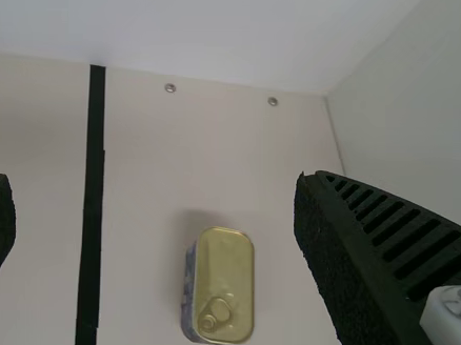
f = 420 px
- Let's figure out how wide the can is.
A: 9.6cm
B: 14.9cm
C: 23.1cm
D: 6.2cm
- D: 6.2cm
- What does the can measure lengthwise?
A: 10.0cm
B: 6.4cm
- A: 10.0cm
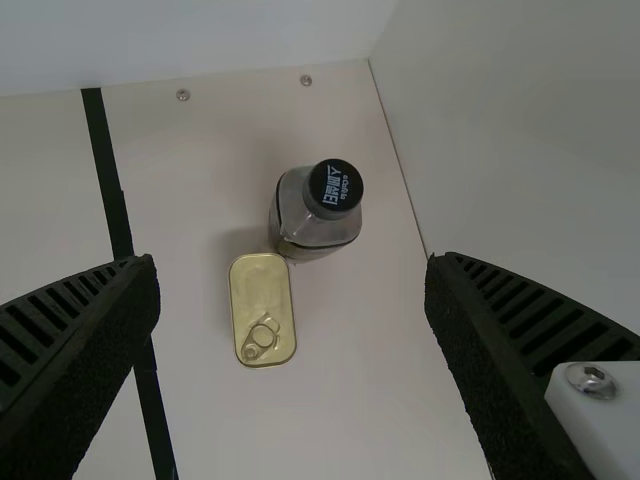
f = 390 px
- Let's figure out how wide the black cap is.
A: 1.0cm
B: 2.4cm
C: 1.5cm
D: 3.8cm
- D: 3.8cm
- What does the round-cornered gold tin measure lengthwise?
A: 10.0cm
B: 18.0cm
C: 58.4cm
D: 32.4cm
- A: 10.0cm
